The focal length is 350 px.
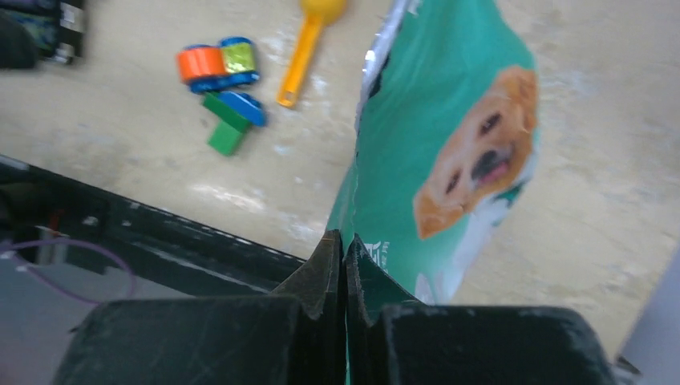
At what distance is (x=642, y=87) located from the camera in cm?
43.4

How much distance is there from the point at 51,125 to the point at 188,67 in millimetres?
254

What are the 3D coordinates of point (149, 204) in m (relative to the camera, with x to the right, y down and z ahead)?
(-0.289, 0.010, 0.508)

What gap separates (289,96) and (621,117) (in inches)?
16.88

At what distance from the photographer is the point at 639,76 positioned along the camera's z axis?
43.2cm

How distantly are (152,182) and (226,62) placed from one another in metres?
0.210

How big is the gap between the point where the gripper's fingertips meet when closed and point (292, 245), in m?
0.368

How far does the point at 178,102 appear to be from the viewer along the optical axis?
47.7 cm

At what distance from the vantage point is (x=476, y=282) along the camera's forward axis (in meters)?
0.497

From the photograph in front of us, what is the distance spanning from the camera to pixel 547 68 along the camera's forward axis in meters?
0.437

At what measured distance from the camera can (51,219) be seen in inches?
19.96

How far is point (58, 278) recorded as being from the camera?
533mm

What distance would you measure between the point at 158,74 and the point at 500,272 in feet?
1.805

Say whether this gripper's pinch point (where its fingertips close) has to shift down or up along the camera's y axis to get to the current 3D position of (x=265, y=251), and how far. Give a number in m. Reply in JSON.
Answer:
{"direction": "down", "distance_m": 0.053}

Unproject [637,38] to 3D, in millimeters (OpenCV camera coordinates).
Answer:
(359, -195, 424)

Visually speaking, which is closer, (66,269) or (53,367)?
(66,269)

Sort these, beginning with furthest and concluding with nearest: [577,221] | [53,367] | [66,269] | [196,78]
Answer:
1. [53,367]
2. [66,269]
3. [577,221]
4. [196,78]

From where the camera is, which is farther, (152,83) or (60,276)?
(60,276)

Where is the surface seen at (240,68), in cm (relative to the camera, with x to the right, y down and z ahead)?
(-13.1, -15.9, 42.8)

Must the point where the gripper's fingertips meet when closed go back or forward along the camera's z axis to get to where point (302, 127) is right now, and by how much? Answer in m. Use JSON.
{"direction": "forward", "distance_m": 0.324}

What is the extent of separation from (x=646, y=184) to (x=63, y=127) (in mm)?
810

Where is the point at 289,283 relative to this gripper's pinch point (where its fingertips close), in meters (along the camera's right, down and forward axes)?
(-0.013, -0.003, -0.056)

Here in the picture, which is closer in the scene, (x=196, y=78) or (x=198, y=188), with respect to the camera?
(x=196, y=78)

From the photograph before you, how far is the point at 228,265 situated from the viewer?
1.685ft

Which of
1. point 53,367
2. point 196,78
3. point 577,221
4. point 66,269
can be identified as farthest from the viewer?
point 53,367

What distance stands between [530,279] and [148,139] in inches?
22.71

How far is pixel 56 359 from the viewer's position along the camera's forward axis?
56.1 cm
